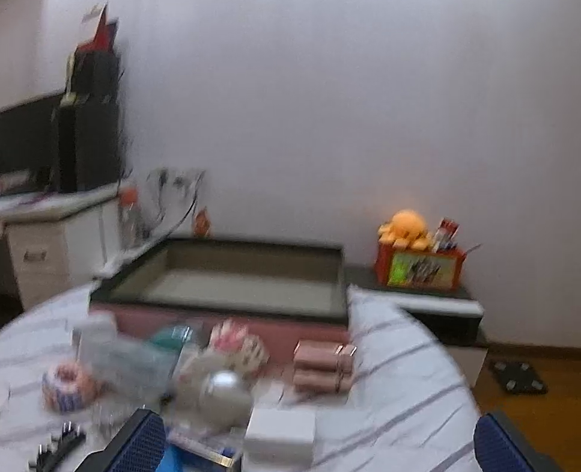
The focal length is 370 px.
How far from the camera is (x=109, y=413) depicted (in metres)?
0.26

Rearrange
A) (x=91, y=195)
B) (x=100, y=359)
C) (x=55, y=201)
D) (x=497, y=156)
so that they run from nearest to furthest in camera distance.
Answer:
(x=100, y=359) → (x=55, y=201) → (x=91, y=195) → (x=497, y=156)

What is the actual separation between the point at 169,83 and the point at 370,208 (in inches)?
40.09

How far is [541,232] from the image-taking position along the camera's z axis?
1.45 m

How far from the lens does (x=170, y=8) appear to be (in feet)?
4.47

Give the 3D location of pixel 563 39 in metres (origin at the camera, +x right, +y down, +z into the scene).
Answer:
(1.203, -1.004, 1.191)

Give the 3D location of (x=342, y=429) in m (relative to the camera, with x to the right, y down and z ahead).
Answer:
(0.040, 0.151, 0.262)

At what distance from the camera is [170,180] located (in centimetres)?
155.2

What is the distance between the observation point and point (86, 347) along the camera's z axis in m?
0.29

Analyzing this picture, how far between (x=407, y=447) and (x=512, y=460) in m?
0.20

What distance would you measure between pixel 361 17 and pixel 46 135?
4.665 ft

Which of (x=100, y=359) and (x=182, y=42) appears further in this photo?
(x=182, y=42)

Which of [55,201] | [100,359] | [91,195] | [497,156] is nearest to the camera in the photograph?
[100,359]

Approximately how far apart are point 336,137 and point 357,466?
1.37 meters

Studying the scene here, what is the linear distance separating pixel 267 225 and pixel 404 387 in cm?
129.2

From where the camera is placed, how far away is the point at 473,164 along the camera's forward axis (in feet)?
4.66

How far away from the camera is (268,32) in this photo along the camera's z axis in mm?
1367

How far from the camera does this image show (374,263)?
1.57 meters

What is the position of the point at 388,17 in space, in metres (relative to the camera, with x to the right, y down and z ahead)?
(0.371, -0.922, 1.299)

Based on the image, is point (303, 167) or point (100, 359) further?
point (303, 167)

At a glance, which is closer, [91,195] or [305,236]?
[91,195]

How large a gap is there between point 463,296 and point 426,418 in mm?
1176

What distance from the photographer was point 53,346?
0.35 meters
